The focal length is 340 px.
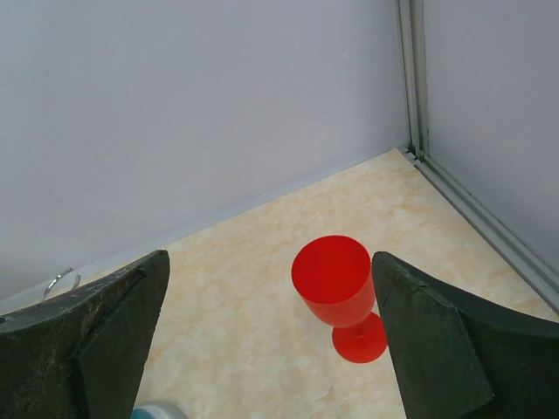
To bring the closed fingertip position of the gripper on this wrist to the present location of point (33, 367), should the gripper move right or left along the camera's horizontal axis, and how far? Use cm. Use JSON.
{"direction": "left", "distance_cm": 4.5}

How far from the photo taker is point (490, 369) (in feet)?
0.229

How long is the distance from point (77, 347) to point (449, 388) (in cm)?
9.3

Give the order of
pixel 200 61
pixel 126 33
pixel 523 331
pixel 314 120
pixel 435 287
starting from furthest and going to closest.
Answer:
pixel 314 120 → pixel 200 61 → pixel 126 33 → pixel 435 287 → pixel 523 331

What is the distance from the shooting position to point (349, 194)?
65.0 cm

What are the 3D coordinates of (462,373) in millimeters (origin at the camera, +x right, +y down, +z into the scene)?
(43, 38, 80)

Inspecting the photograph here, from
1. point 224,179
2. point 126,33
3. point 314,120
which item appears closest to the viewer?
point 126,33

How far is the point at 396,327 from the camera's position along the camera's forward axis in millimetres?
121

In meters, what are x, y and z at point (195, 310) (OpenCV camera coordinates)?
(-0.142, 0.165, 0.576)

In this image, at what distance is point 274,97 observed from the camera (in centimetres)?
60.5

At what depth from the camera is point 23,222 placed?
65.9 centimetres

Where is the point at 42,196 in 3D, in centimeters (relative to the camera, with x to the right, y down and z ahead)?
(-44.4, -2.9, 63.4)

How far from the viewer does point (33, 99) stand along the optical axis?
1.735ft

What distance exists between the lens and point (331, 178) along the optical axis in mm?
700

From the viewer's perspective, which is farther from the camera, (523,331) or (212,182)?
(212,182)

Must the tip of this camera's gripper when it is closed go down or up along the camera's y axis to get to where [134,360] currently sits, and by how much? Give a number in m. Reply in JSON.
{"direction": "down", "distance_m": 0.030}

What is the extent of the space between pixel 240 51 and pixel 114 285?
526 millimetres

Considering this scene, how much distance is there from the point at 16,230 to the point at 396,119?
0.786m

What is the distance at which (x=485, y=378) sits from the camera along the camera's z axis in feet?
0.234

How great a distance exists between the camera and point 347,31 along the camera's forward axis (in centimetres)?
56.0

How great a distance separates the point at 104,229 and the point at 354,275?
1.827ft

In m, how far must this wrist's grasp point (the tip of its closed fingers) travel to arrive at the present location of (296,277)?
0.215

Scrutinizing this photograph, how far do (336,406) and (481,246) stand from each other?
0.298 meters

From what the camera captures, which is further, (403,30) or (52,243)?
(52,243)

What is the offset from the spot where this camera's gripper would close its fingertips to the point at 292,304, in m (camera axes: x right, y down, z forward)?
(0.023, 0.120, 0.374)

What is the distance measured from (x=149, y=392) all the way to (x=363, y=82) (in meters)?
0.619

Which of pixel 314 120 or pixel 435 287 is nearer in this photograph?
pixel 435 287
